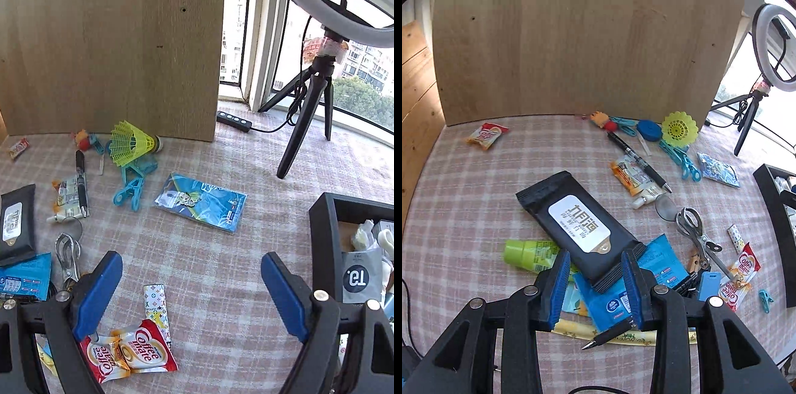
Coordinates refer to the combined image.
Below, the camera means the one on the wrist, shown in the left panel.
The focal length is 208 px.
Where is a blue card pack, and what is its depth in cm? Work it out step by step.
Position in the image: (200, 202)
Edges: (161, 188), (241, 214)
Size in the image = √((241 − 161)² + (214 − 188)²) = 84 px
Actual size ≈ 10.3 cm
Distance from the camera = focal length × actual size / size in the image = 208 × 10.3 / 84 = 25.5 cm
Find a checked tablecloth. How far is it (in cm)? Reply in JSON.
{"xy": [224, 258], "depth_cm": 21.5}
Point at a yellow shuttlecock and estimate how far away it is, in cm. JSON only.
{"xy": [129, 142], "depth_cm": 28.4}
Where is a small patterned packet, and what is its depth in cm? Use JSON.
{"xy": [156, 306], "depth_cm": 18.7}
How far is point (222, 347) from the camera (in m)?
0.164
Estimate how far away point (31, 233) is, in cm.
21.9
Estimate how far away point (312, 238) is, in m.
0.218
